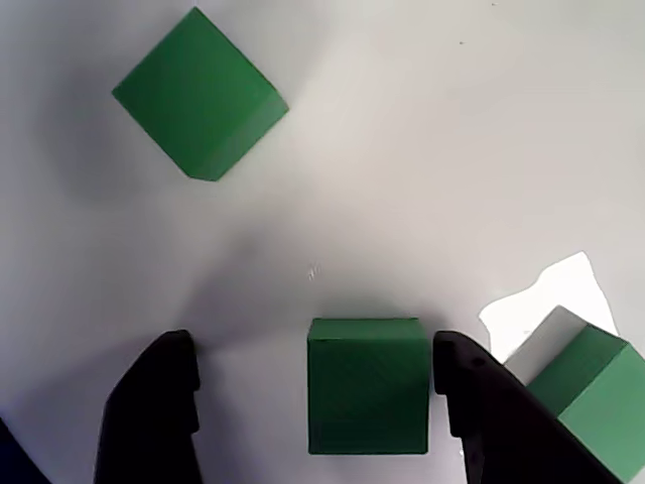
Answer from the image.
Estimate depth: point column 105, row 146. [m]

Around 0.118 m.

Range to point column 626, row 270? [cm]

Roughly 12.6 cm.

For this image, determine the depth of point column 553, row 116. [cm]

About 12.5 cm.

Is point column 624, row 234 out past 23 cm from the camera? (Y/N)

N

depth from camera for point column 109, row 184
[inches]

It's 4.6 in away.

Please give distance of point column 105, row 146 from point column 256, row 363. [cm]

~6.3 cm

